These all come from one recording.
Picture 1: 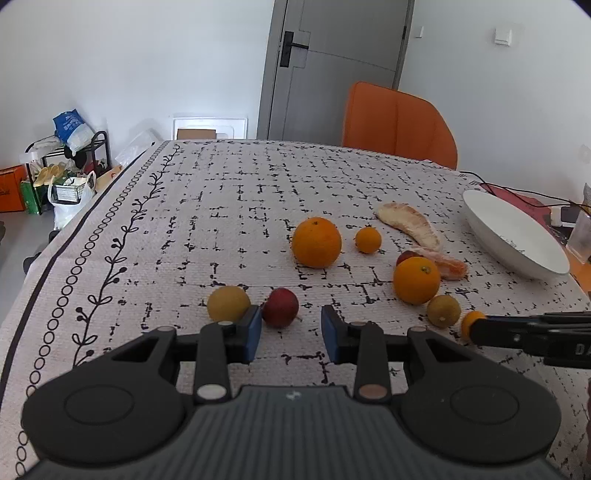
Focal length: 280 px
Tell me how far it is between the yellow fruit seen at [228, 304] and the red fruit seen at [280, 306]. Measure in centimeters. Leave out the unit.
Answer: 3.1
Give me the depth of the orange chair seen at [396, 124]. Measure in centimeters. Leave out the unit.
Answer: 80.2
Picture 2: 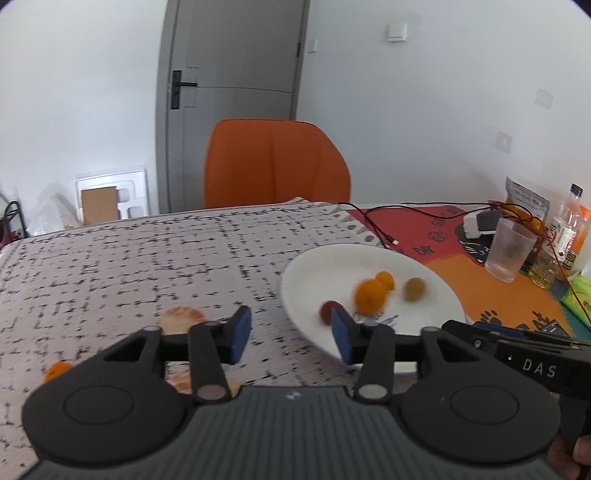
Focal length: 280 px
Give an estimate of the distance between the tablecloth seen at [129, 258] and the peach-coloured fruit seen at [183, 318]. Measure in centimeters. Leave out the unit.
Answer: 15.7
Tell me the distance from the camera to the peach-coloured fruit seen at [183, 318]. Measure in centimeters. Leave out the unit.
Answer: 24.4
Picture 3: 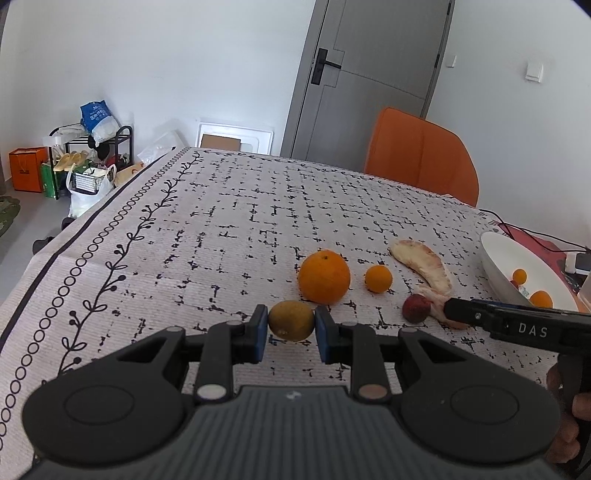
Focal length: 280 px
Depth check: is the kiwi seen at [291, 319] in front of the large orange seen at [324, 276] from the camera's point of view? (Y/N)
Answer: Y
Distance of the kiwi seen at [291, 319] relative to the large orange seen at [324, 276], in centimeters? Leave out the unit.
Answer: 7.7
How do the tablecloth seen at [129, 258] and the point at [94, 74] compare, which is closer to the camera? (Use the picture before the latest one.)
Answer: tablecloth seen at [129, 258]
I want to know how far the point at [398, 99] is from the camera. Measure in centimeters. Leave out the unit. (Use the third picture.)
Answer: 150.2
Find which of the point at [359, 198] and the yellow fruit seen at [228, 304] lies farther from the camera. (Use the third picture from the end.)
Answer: point at [359, 198]
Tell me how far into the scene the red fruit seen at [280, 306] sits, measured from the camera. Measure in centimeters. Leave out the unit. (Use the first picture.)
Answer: 16.5
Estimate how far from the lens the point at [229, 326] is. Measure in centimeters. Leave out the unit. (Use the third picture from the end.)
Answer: 9.9
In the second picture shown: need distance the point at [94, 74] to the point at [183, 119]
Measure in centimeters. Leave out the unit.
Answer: 65.2
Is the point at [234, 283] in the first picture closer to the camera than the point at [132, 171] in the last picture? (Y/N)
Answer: Y
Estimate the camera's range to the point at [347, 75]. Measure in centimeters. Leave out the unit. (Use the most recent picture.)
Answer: 140.8
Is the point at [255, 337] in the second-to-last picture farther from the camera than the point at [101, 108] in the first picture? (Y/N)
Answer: N
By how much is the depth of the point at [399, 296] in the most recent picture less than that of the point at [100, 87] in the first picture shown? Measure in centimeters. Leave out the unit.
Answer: 94.9
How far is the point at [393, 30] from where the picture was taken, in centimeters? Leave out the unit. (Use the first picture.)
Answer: 129.1
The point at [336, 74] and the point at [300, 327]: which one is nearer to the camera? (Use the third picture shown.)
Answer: point at [300, 327]
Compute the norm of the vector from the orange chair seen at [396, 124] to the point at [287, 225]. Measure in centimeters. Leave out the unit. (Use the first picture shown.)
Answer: 74.6
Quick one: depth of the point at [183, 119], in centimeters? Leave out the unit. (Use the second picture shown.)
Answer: 138.6
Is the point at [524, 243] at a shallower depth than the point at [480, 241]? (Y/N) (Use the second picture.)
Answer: Y
